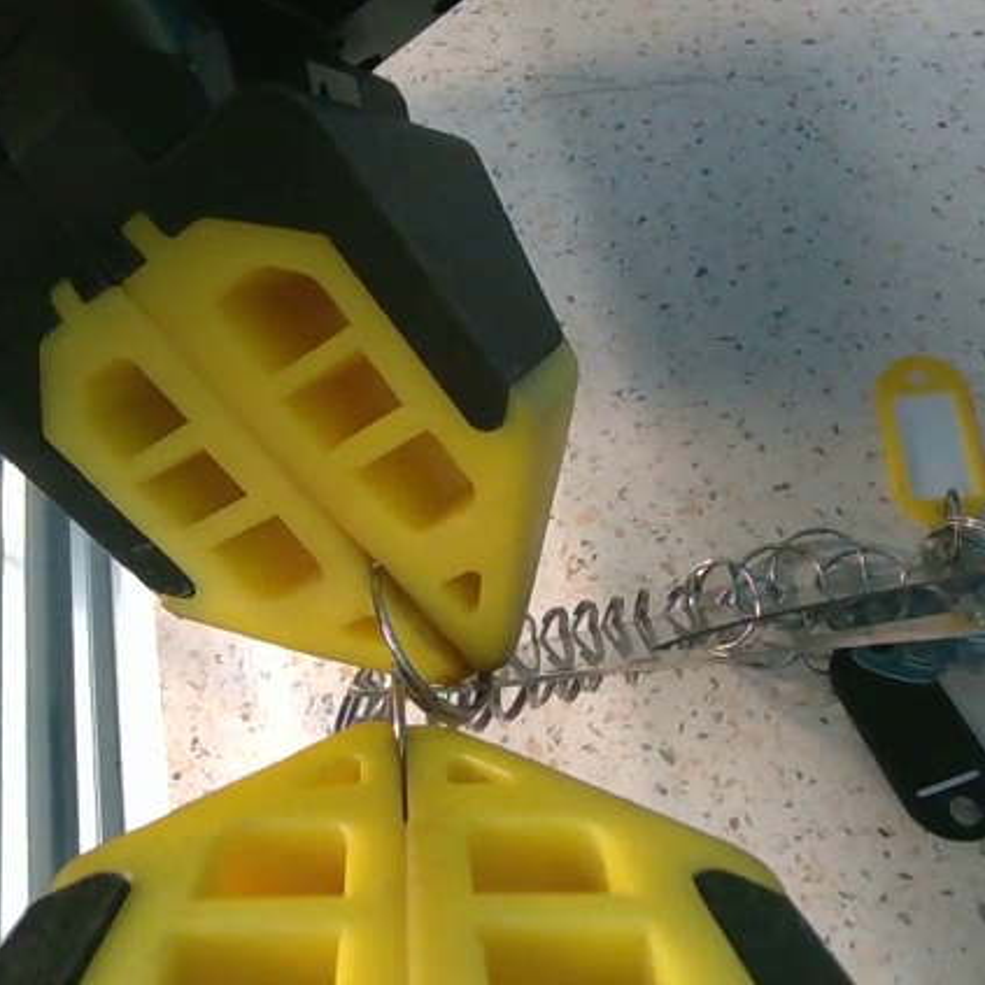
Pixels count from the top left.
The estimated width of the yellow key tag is 2.3 centimeters.
